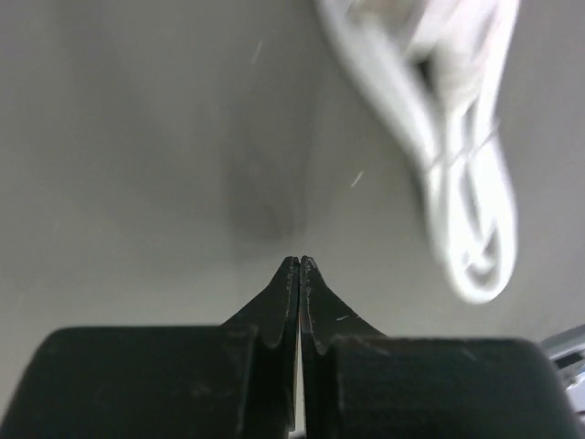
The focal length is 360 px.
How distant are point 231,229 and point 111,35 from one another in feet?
0.24

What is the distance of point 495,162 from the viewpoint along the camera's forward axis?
0.474ft

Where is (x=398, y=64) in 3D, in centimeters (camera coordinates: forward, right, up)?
(11.6, 3.3, 5.1)

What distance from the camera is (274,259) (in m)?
0.16

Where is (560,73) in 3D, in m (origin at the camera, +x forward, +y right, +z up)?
(0.168, 0.126, 0.070)

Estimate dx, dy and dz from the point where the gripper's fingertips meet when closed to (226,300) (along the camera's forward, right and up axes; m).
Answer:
(0.010, -0.033, -0.017)

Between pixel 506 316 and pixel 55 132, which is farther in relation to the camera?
pixel 506 316

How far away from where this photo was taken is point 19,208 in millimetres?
108

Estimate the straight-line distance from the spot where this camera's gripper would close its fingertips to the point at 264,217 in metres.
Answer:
0.03

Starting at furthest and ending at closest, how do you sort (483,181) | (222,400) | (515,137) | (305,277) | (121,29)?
(515,137) > (483,181) > (305,277) > (121,29) > (222,400)

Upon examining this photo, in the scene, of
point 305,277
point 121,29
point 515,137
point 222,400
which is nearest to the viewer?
point 222,400

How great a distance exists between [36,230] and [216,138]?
64mm

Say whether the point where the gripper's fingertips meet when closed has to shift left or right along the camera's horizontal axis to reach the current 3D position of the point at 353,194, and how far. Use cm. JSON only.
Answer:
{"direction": "right", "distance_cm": 2.4}

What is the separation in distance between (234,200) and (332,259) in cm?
6.1

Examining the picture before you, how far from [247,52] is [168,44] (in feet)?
0.08

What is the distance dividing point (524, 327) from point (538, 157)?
7.49 inches

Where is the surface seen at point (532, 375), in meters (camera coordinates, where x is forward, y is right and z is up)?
(0.031, 0.021, -0.014)

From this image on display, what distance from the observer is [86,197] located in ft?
0.37

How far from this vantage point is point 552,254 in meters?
0.26

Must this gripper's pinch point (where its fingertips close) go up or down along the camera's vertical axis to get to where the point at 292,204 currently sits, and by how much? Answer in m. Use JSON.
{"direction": "up", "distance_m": 0.026}

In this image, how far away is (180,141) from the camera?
0.12 meters

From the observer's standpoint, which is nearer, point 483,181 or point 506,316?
point 483,181

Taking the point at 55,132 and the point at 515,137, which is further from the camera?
the point at 515,137

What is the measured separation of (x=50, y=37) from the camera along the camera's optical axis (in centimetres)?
9.1

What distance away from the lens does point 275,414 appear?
0.06m

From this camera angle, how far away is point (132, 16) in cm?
9.5
